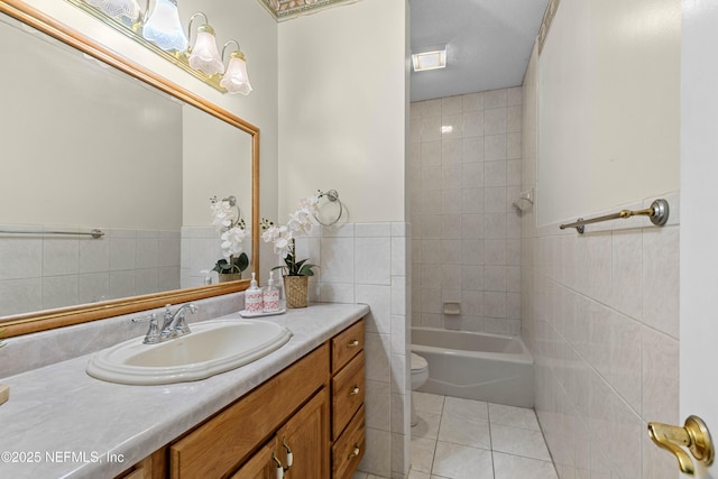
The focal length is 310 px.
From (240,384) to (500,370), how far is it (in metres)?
2.14

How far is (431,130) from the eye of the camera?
3.11 m

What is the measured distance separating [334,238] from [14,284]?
3.83 ft

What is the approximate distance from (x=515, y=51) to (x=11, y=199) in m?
2.81

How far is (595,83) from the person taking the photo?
3.67 feet

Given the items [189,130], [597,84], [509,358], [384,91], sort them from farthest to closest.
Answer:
[509,358] → [384,91] → [189,130] → [597,84]

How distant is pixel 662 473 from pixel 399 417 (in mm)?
1051

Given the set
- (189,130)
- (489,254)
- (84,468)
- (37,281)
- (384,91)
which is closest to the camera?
(84,468)

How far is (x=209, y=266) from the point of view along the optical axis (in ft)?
4.59

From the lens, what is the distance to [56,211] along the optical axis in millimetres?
911

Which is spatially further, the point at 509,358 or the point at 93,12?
the point at 509,358

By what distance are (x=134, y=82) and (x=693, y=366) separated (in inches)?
61.9

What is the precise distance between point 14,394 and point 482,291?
2.98 m

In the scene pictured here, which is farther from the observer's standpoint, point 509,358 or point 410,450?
point 509,358

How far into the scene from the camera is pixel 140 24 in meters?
1.10

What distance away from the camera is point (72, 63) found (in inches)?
36.9

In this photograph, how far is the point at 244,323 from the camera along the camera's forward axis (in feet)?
4.01

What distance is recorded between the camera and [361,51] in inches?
65.3

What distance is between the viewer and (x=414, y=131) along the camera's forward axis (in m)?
3.17

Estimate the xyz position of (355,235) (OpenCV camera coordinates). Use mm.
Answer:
(-21, -24, 1646)

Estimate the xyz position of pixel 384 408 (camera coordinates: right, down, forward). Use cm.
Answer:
(13, 86, 158)

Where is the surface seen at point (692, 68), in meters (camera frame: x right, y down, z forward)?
(0.40, -0.21, 0.38)

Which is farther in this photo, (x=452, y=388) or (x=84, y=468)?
(x=452, y=388)
